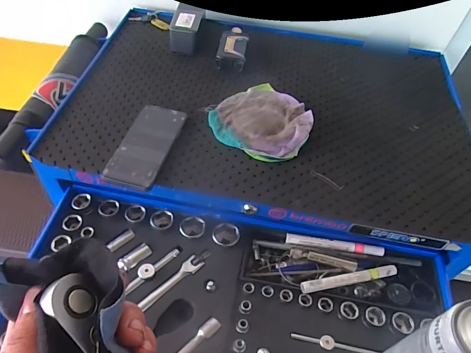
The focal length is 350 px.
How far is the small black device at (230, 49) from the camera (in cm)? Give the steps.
Edges: (233, 26), (233, 71)
Physical size across the line of sight ≈ 8.5 cm
Size in pixels = 71 − 26 = 45 px
Distance from the camera = focal length × physical size / size in pixels = 350 × 8.5 / 45 = 66.1 cm
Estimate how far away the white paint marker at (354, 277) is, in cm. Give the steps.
Edges: (300, 288), (397, 269)
Physical size across the line of sight ≈ 14.0 cm
Size in pixels = √((397 − 300)² + (288 − 269)²) = 99 px
Distance from the camera = focal length × physical size / size in pixels = 350 × 14.0 / 99 = 49.5 cm
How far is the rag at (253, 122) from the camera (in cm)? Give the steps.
Edges: (207, 119), (314, 119)
Physical size across the line of sight ≈ 17.4 cm
Size in pixels = 314 − 207 = 107 px
Distance from the camera = focal length × physical size / size in pixels = 350 × 17.4 / 107 = 56.9 cm
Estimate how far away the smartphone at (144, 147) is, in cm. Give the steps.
Edges: (165, 108), (123, 185)
Physical size across the line of sight ≈ 13.4 cm
Size in pixels = √((165 − 123)² + (185 − 108)²) = 88 px
Distance from the camera = focal length × physical size / size in pixels = 350 × 13.4 / 88 = 53.3 cm
